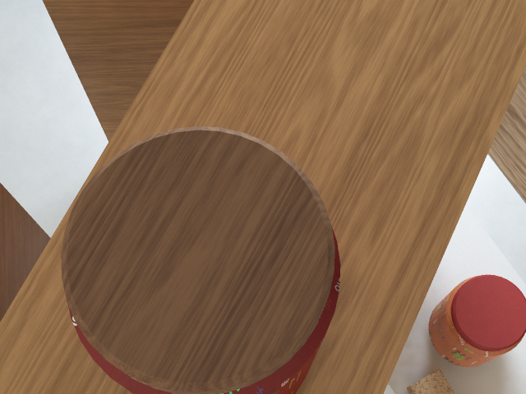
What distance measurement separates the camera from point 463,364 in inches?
36.09

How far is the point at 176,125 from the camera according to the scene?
371mm

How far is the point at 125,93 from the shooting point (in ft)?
2.771

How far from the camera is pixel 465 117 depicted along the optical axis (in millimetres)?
373

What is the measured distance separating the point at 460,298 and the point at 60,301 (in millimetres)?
578

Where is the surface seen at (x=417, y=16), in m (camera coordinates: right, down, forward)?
(0.075, -0.088, 0.390)

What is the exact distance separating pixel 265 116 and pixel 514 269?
684mm

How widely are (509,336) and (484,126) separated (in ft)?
1.673

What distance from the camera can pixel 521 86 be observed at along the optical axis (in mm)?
2058

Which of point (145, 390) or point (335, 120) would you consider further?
point (335, 120)

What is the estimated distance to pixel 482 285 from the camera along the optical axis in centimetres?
84.3

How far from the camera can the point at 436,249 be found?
0.352 m

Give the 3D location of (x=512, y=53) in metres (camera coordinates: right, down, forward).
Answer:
(0.119, -0.069, 0.384)

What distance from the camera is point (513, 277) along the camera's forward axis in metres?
0.969

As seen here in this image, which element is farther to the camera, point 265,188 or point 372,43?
point 372,43

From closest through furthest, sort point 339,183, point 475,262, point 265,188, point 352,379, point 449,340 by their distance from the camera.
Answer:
1. point 265,188
2. point 352,379
3. point 339,183
4. point 449,340
5. point 475,262
